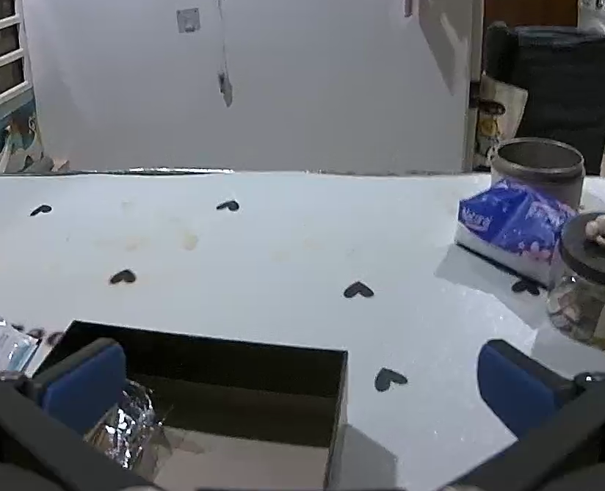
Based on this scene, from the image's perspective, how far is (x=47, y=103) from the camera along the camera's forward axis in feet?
4.380

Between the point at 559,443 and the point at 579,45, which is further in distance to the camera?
the point at 579,45

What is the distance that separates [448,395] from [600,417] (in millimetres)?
323

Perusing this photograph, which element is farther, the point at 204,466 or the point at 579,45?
the point at 579,45

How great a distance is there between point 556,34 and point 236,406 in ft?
4.033

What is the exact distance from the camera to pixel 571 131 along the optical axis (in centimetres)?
127.5

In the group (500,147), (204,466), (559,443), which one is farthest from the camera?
(500,147)

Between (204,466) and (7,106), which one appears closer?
(204,466)

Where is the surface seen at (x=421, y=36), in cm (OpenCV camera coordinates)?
(27.2, -47.3, 115.7)

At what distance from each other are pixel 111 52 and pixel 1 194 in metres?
0.677

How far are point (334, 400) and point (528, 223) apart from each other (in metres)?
0.262

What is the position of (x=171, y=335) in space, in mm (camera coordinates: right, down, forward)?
(-86, 59, 349)

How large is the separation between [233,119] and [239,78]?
106 millimetres

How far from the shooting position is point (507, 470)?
0.064m

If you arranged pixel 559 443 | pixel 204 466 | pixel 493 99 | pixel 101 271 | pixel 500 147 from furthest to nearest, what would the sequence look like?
pixel 493 99 > pixel 500 147 > pixel 101 271 > pixel 204 466 > pixel 559 443

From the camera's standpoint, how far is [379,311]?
1.544 ft

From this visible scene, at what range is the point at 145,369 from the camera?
36.8 cm

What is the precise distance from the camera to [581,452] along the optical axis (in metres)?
0.069

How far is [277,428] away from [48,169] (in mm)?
1286

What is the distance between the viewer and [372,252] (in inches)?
21.69

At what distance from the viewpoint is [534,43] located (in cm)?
116.3

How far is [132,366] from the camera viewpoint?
369 mm

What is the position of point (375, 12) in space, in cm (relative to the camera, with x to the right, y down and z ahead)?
(16.5, -52.1, 114.2)
